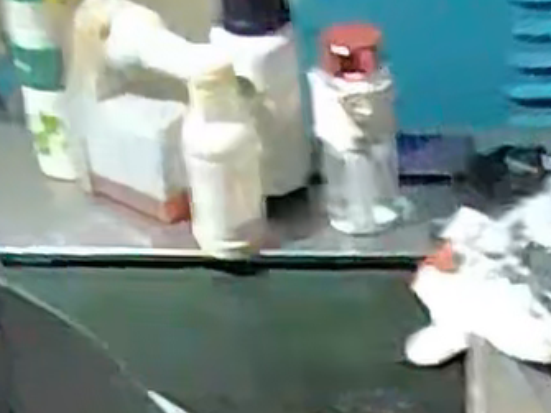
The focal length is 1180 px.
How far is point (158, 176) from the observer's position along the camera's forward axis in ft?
3.702

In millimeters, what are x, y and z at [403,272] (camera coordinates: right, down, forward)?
(117, 60, 1066)

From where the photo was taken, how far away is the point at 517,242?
3.454 ft

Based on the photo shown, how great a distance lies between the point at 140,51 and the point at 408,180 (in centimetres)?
30.2

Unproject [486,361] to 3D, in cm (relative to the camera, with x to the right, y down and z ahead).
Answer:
(17.3, 12.7, 96.4)

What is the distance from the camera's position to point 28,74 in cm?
112.9

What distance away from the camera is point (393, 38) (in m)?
1.473

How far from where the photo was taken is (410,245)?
1066 mm

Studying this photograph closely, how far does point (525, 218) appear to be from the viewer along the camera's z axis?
3.449 feet

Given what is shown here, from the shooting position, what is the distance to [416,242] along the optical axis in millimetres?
1070

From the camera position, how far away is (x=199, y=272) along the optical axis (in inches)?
43.11

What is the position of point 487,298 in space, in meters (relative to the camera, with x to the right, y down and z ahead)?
(0.182, 0.079, 1.001)

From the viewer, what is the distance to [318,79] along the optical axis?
3.321ft

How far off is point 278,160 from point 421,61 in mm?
403

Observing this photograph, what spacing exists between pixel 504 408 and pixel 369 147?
10.21 inches
